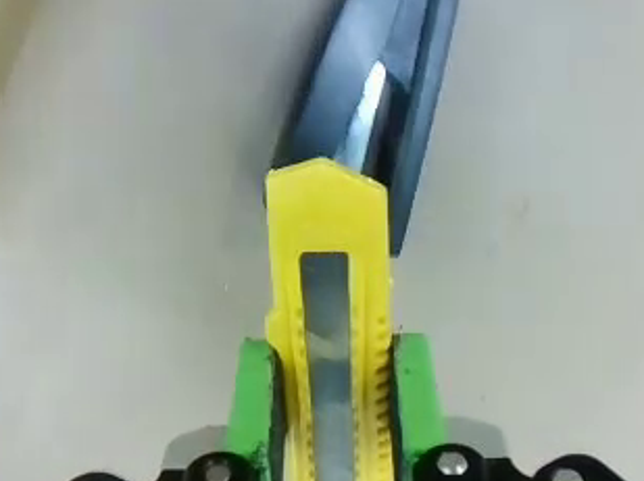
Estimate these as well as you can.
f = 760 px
* **distance camera to the spot at column 561, row 421:** 37.8 centimetres.
* **foreground pick, the spot at column 305, row 365 vs the spot at column 192, row 398:** The spot at column 305, row 365.
* **the spot at column 401, row 452 range from camera:** 11.5 centimetres.
* **depth at the spot at column 459, row 477:** 10.3 centimetres.
